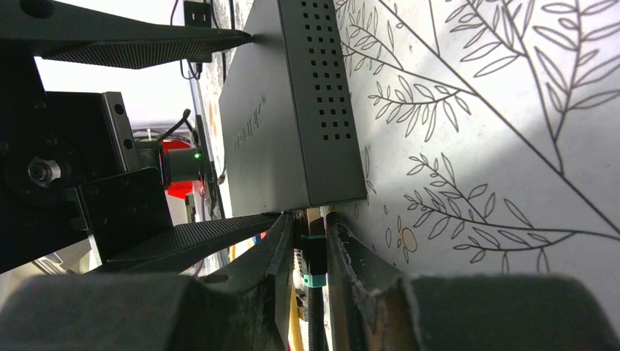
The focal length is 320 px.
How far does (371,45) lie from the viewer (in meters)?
0.112

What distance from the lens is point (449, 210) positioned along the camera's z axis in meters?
0.088

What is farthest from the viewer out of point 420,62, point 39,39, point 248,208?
point 248,208

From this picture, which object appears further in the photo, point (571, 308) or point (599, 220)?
point (599, 220)

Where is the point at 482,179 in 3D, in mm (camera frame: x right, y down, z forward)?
(42, 0, 78)

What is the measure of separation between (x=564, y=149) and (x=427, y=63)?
0.043 m

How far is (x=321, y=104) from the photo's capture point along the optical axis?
12.2cm

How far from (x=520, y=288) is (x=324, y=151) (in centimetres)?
9.2

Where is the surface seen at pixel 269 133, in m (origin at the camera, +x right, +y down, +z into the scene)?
(-0.020, -0.021, 0.148)

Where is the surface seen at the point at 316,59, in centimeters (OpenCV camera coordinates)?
(0.1, -4.7, 12.4)

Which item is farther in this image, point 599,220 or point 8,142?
point 8,142

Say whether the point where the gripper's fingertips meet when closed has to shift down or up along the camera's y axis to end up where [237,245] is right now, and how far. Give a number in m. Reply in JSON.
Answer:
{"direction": "down", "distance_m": 0.062}

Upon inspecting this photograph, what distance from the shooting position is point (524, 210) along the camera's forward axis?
69 mm

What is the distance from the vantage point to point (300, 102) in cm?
12.0

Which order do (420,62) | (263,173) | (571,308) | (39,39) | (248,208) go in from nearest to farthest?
(571,308), (420,62), (39,39), (263,173), (248,208)

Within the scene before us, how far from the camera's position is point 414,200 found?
0.332 ft

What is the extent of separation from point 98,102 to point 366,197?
0.156 meters

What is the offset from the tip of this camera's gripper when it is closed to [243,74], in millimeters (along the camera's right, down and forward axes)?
(-39, -78, 31)

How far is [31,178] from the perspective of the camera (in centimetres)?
14.1

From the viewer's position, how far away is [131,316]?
0.102 ft

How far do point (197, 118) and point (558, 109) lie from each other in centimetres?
63.0

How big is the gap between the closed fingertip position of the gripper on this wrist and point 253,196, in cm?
5.3

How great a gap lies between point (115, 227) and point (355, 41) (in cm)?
14.7

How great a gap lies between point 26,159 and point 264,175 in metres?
0.105

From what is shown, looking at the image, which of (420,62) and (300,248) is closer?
(420,62)

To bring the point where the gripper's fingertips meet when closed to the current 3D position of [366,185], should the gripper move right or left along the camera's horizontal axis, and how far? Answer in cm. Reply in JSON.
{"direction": "right", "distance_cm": 2.2}

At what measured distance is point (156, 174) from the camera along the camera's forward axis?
0.621 feet
